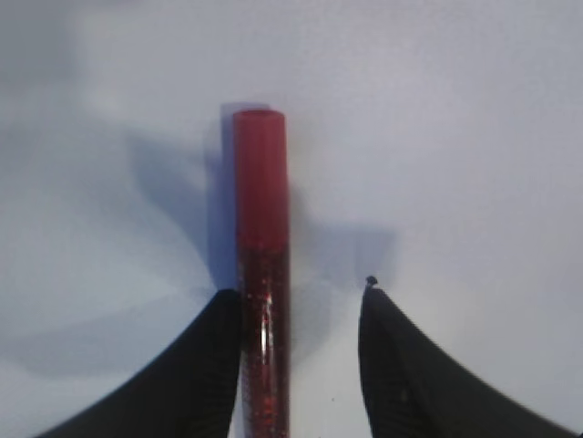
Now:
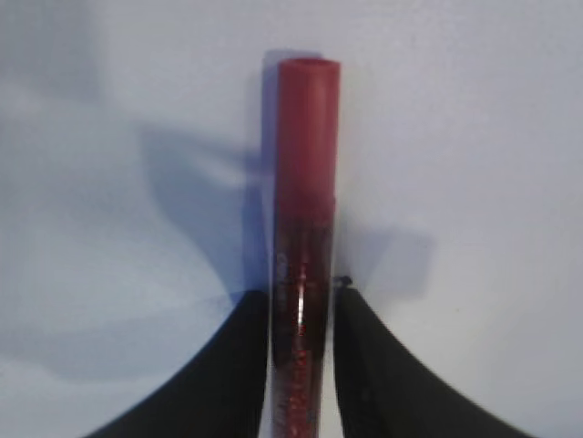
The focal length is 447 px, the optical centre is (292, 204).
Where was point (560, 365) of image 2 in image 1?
[512, 376]
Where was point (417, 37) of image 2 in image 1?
[377, 92]
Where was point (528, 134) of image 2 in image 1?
[471, 171]
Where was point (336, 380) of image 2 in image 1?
on the gripper
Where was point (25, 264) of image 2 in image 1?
[41, 275]
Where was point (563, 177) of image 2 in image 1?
[502, 207]
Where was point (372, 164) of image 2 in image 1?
[342, 193]
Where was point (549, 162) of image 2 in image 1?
[490, 195]
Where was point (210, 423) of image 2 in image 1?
on the gripper
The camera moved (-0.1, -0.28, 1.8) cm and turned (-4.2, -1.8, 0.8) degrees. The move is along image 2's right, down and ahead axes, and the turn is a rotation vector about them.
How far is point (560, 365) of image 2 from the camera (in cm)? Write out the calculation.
Match in image 1: (512, 376)
Lens distortion: small
Corrected for the turn = (512, 376) rotated by (4.2, 1.8, -0.8) degrees = (526, 339)
Parallax in x = 526 - 560 = -34 px
Pixels from centre = 526 - 292 = 234 px
Depth = (focal length · move right - pixels from centre · move ahead) / parallax = (447 · (-0.1) - 234 · 1.8) / (-34) = (-44.7 - 421.2) / (-34) = -465.9 / (-34) = 13.7 cm
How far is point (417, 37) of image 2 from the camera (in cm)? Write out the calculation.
Match in image 1: (377, 92)
Lens distortion: small
Corrected for the turn = (377, 92) rotated by (4.2, 1.8, -0.8) degrees = (392, 54)
Parallax in x = 392 - 417 = -25 px
Pixels from centre = 392 - 292 = 100 px
Depth = (focal length · move right - pixels from centre · move ahead) / parallax = (447 · (-0.1) - 100 · 1.8) / (-25) = (-44.7 - 180) / (-25) = -224.7 / (-25) = 9.0 cm
